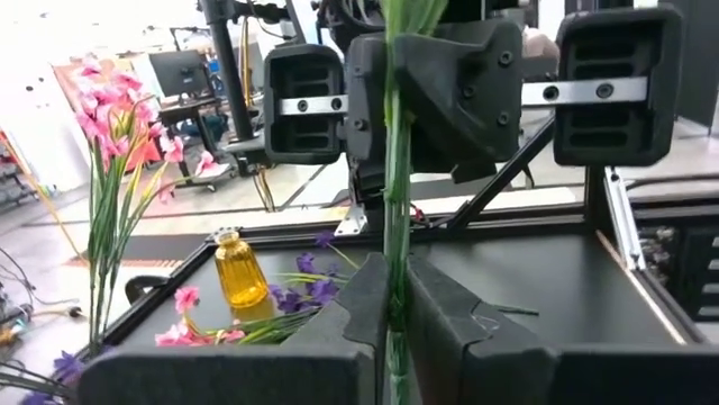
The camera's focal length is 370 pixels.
> For this photo, is the spot at pixel column 660, row 35 or the spot at pixel column 283, row 64 closer to the camera? Tell me briefly.
That would be the spot at pixel column 660, row 35.
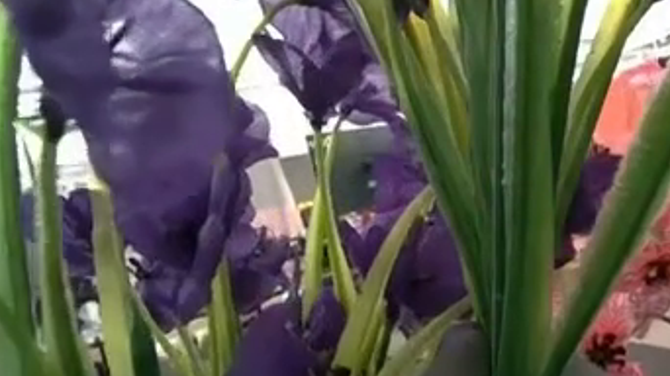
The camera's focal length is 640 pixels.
> For this photo, is the spot at pixel column 404, row 16 or the spot at pixel column 541, row 324 closer to the camera? Tell me briefly.
That would be the spot at pixel column 541, row 324.
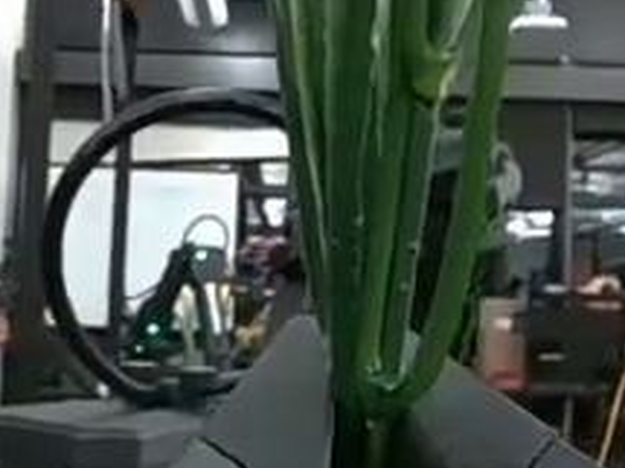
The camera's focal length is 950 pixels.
> For this photo, is the spot at pixel column 283, row 414 or the spot at pixel column 614, row 4 closer to the camera? Tell me briefly.
That would be the spot at pixel column 283, row 414.
